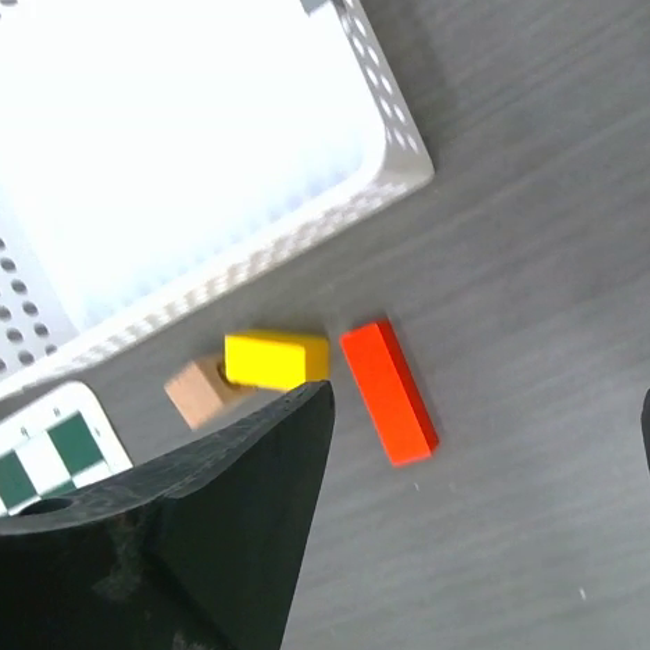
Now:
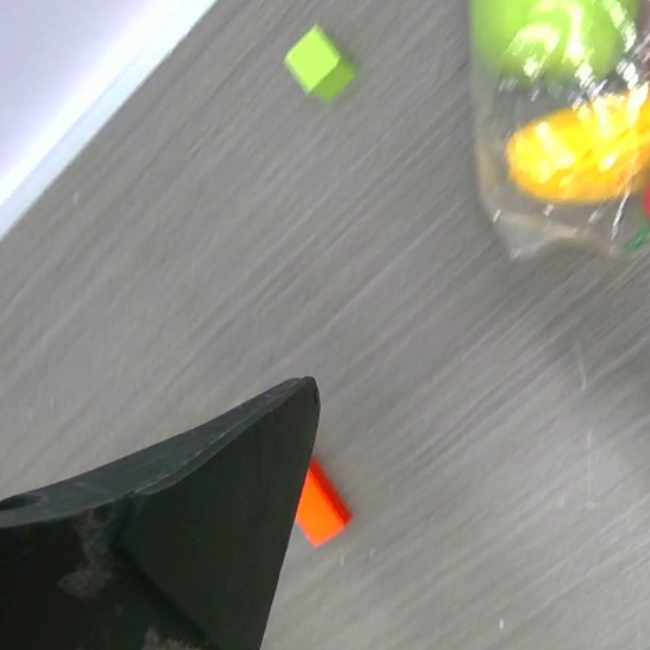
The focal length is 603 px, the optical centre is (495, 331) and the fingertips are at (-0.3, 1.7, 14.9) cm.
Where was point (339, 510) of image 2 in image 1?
[427, 433]
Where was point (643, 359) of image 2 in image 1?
out of view
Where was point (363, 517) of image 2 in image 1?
[451, 447]
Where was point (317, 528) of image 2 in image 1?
[399, 446]
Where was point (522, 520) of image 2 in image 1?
[637, 491]
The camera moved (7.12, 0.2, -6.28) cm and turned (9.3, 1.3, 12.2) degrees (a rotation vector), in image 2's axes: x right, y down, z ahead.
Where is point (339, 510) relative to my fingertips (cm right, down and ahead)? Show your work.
Same point in image 1: (427, 433)
Lens distortion: small
With the camera's turn undone = (427, 433) rotated by (-9.3, -1.3, -12.2) degrees = (445, 552)
Disparity in x = 445 - 339 = 106 px
Pixels from centre = 445 - 495 = -50 px
Depth = (focal length * move right - pixels from centre * move ahead) / disparity = (603 * 7.12 - (-50) * (-6.28)) / 106 = (4293.36 - 314) / 106 = 3979.36 / 106 = 37.5 cm
Right of the camera = (x - centre x) * depth / focal length = (339 - 495) * 37.5 / 603 = -9.7 cm
Down from the camera = (y - centre y) * depth / focal length = (510 - 331) * 37.5 / 603 = 11.1 cm
From the fingertips = (right, down, depth) - fingertips = (-9.7, 11.1, 37.5) - (-0.3, 1.7, 14.9) = (-9.4, 9.4, 22.6) cm
Between the fingers? no
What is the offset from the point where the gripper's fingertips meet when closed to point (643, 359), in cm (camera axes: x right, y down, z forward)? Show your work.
Same point in image 1: out of view, so can't triangulate
Estimated depth ~ 33.4 cm
Right of the camera = (x - centre x) * depth / focal length = (643 - 495) * 33.4 / 603 = 8.2 cm
Down from the camera = (y - centre y) * depth / focal length = (359 - 331) * 33.4 / 603 = 1.6 cm
From the fingertips = (right, down, depth) - fingertips = (8.2, 1.6, 33.4) - (-0.3, 1.7, 14.9) = (8.5, -0.1, 18.5) cm
Between the fingers? no
